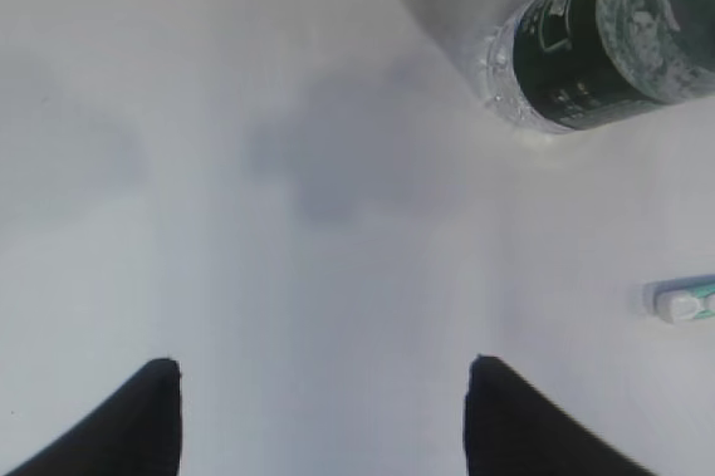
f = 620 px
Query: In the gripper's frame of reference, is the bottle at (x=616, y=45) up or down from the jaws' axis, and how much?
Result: Up 5.9 cm.
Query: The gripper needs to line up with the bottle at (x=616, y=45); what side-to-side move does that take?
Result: Right 9.4 cm.
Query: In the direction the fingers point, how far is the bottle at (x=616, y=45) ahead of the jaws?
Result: 10.8 cm.
